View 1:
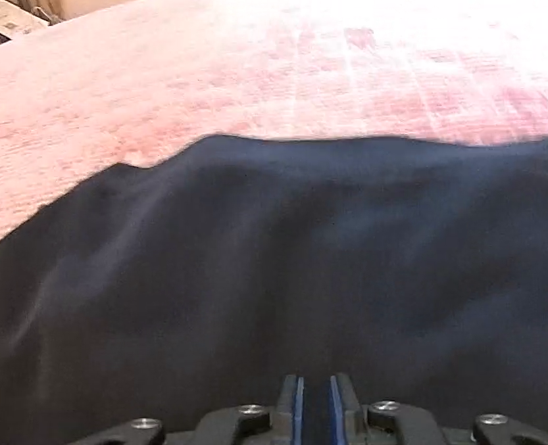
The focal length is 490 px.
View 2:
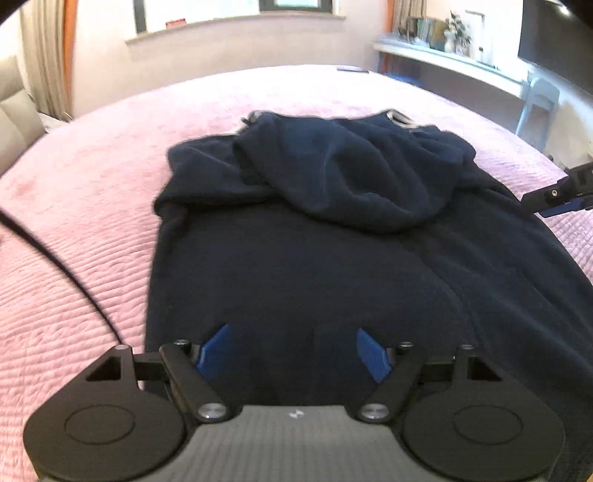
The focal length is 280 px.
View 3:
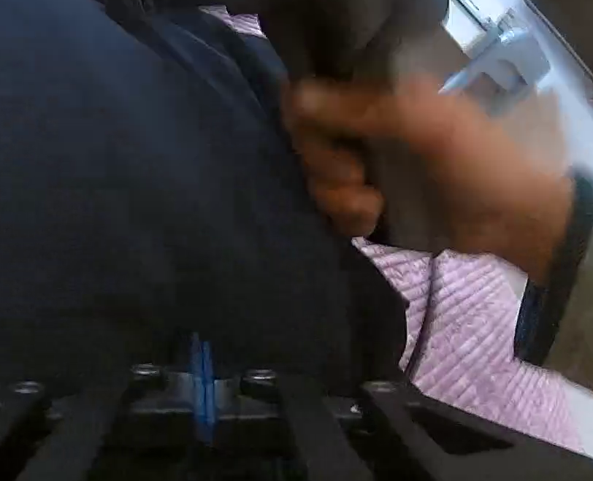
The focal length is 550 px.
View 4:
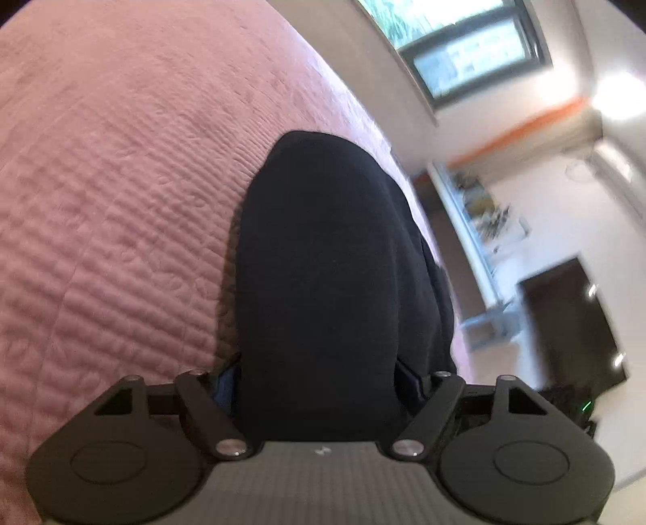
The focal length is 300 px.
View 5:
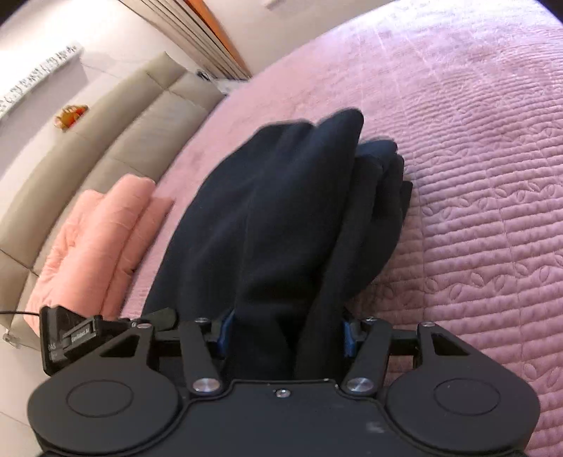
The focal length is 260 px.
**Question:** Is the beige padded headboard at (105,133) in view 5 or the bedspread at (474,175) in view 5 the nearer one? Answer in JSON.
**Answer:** {"result": "bedspread"}

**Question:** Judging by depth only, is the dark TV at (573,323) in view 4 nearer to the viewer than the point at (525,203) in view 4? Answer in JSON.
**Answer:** {"result": true}

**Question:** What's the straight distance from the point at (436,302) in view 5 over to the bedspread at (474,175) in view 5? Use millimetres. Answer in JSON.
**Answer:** {"result_mm": 127}

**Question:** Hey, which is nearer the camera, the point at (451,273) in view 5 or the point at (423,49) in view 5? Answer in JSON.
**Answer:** {"result": "point at (451,273) in view 5"}

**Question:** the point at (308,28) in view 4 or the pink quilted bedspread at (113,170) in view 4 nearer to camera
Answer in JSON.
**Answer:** {"result": "pink quilted bedspread at (113,170) in view 4"}

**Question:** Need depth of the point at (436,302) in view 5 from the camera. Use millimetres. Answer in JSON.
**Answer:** {"result_mm": 160}

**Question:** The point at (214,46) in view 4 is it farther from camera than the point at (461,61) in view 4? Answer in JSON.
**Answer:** {"result": false}

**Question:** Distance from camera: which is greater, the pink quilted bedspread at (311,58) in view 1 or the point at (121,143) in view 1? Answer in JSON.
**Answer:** {"result": "pink quilted bedspread at (311,58) in view 1"}

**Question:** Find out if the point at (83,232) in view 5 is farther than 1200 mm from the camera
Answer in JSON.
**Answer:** {"result": false}

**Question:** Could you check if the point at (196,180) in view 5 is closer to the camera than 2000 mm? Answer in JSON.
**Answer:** {"result": true}

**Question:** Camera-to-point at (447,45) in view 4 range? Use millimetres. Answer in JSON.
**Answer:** {"result_mm": 1541}

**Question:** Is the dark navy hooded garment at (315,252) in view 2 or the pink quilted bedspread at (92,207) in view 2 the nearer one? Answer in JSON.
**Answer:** {"result": "dark navy hooded garment"}

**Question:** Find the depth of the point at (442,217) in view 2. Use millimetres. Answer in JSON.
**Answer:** {"result_mm": 275}

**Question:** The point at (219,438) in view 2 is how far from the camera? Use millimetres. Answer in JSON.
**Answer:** {"result_mm": 51}

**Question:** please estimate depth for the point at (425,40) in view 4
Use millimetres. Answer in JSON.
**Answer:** {"result_mm": 1529}

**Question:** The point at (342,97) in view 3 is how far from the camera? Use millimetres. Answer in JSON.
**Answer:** {"result_mm": 230}

